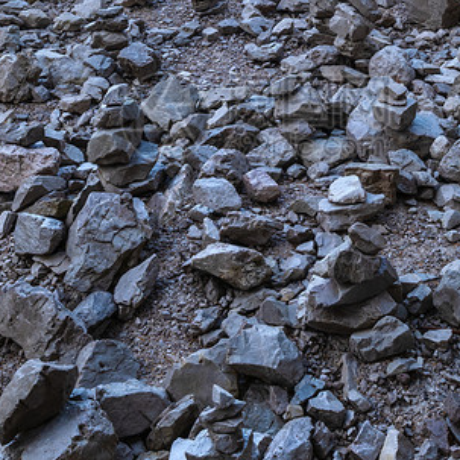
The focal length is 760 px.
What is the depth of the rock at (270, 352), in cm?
329.7
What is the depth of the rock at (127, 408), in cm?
315.2
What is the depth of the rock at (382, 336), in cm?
335.7
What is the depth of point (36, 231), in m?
4.08
